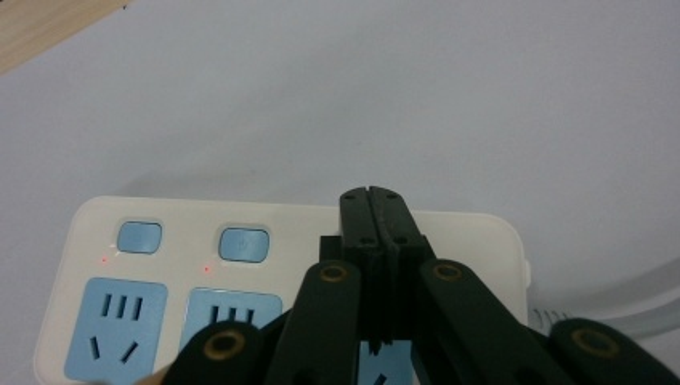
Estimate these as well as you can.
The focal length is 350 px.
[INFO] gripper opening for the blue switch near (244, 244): 1.2 centimeters
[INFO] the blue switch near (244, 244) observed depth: 12.2 centimeters
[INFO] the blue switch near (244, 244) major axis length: 1.8 centimeters
